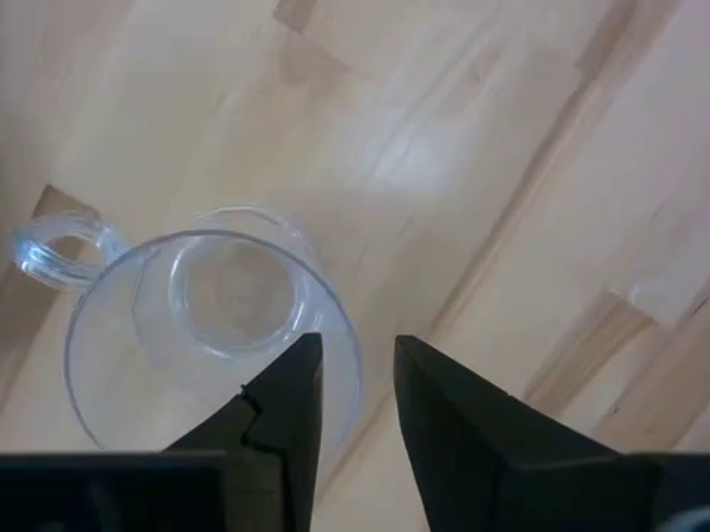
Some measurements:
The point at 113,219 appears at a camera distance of 180 millimetres.
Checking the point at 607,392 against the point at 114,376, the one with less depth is the point at 114,376.
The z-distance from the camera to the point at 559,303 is 219 millimetres.
